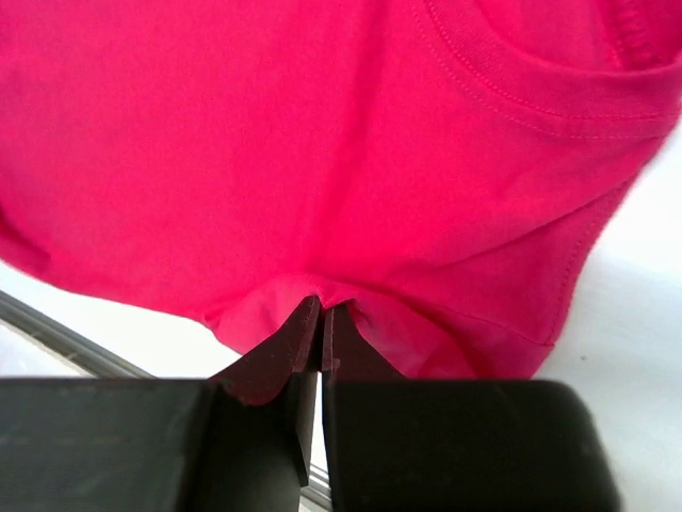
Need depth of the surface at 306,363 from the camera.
Around 9.7cm.
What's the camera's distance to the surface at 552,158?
16.6cm from the camera.
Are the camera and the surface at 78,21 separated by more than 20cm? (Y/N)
Y.
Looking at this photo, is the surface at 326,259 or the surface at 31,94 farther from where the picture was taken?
I think the surface at 31,94.
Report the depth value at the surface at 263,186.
About 23.2cm from the camera.
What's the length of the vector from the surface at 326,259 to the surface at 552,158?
11.6cm
